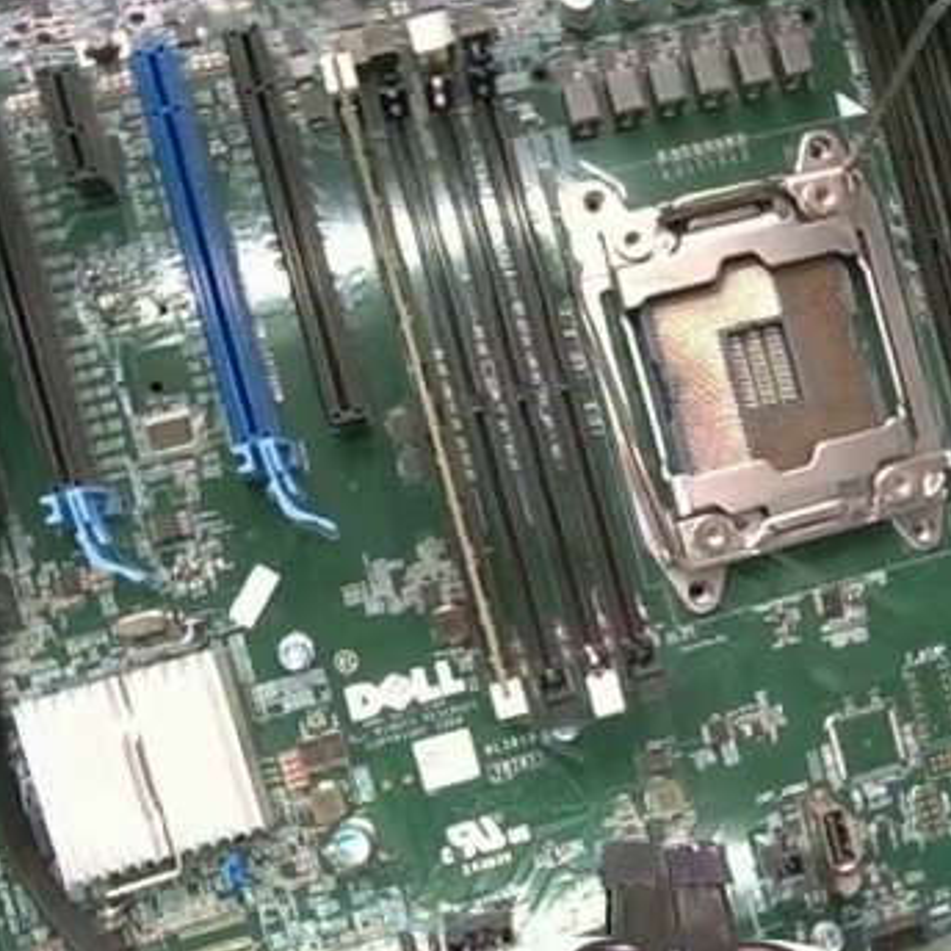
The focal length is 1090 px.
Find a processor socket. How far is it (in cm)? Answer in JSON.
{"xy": [745, 308], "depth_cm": 25.5}
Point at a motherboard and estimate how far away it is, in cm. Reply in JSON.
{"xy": [474, 424], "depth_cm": 24.6}
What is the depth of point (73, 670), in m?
0.241
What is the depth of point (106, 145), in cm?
24.2
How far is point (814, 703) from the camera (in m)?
0.259
